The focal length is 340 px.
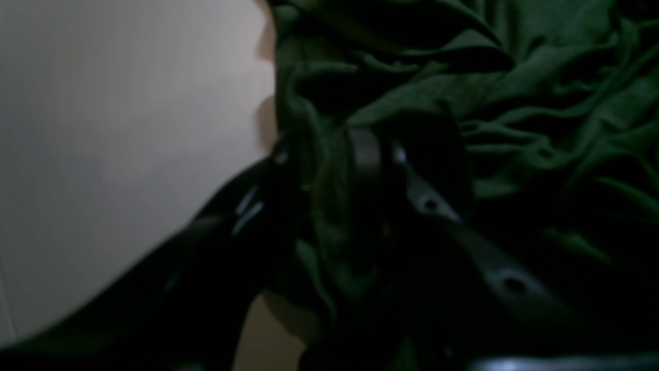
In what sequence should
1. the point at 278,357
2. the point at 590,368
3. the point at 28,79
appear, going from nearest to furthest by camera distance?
the point at 590,368 < the point at 278,357 < the point at 28,79

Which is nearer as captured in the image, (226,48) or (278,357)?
(278,357)

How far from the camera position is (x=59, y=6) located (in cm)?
24.7

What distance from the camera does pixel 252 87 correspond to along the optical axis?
217mm

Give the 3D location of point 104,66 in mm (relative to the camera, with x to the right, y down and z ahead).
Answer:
(-149, -79, 227)

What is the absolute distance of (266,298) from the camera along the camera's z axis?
6.64 inches

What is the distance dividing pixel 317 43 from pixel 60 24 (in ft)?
0.612

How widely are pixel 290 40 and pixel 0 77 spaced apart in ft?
0.640

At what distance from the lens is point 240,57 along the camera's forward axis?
226 millimetres

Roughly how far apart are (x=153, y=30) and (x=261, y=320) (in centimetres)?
20.6

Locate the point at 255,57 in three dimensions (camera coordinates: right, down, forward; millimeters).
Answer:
(-48, -85, 226)

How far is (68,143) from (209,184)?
94mm

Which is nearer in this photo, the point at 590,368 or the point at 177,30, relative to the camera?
the point at 590,368

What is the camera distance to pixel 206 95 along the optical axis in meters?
0.216

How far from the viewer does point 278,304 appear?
6.59 inches

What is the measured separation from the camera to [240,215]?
82mm

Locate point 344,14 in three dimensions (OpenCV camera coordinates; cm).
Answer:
(0.9, -10.8, 21.3)

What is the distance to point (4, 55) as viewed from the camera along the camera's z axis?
232 mm

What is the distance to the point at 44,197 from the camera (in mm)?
195

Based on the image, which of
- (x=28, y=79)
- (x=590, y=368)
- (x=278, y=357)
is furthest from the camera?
(x=28, y=79)

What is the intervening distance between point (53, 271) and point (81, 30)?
167mm

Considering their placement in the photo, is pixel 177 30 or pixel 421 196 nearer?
pixel 421 196

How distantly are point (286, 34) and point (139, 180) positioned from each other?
12.5 centimetres
